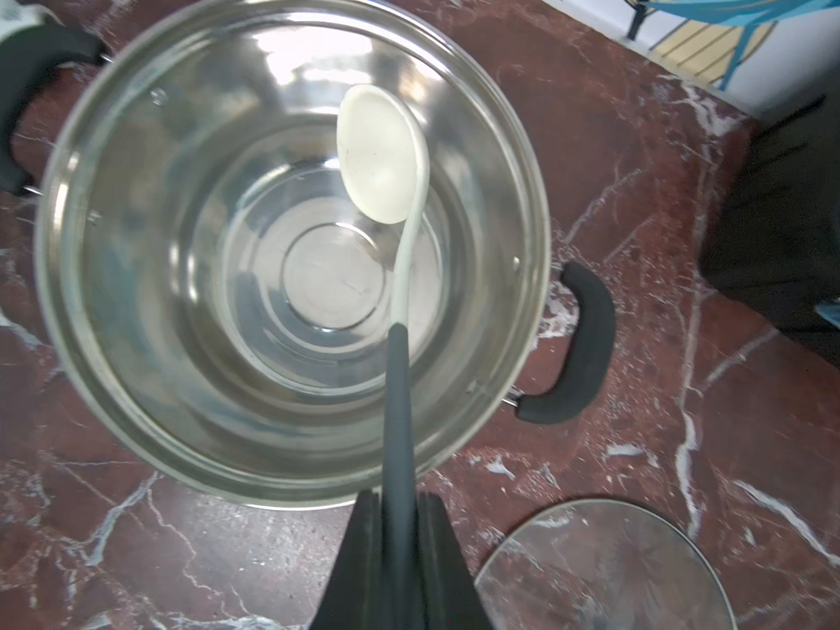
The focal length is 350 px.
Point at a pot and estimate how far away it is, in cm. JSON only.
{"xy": [216, 265], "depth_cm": 28.4}
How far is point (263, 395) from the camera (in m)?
0.253
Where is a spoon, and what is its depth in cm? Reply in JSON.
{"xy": [380, 136], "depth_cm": 20.9}
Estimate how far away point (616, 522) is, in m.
0.302
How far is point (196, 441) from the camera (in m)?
0.184
